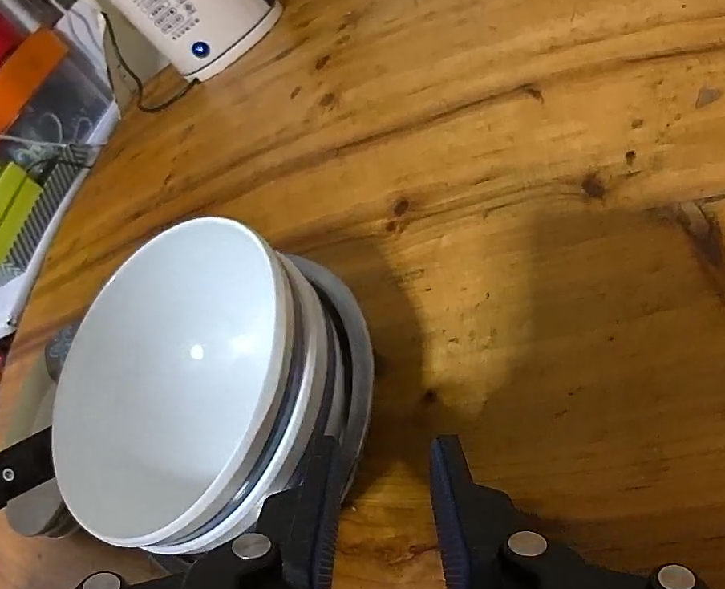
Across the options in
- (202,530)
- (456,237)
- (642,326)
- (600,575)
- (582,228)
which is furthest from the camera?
(456,237)

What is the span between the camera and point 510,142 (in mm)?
217

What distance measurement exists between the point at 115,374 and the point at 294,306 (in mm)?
93

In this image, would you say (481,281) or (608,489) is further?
(481,281)

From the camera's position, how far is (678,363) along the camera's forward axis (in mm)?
132

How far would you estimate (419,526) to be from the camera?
0.498ft

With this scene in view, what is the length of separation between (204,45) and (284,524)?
526 millimetres

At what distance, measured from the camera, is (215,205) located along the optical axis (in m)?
0.332

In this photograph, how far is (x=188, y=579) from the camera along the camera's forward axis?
0.207 ft

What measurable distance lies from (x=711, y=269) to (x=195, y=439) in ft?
0.648

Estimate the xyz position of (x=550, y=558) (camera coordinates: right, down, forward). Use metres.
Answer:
(0.031, 0.044, 0.070)

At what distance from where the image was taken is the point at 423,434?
0.555 feet

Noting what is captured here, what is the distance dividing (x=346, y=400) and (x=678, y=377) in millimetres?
105

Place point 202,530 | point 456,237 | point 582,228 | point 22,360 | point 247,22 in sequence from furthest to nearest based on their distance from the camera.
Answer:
1. point 247,22
2. point 22,360
3. point 456,237
4. point 582,228
5. point 202,530

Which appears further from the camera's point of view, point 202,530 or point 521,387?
point 521,387

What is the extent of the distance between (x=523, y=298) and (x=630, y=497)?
81 mm

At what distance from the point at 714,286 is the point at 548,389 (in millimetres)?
69

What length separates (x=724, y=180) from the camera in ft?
0.491

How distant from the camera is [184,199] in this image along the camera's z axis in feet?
1.204

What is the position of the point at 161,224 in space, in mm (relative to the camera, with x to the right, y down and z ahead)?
(-160, -57, 369)

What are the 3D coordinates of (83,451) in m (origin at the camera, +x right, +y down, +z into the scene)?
(-0.105, 0.057, 0.157)

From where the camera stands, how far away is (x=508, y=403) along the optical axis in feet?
0.519

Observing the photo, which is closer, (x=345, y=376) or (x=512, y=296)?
(x=345, y=376)
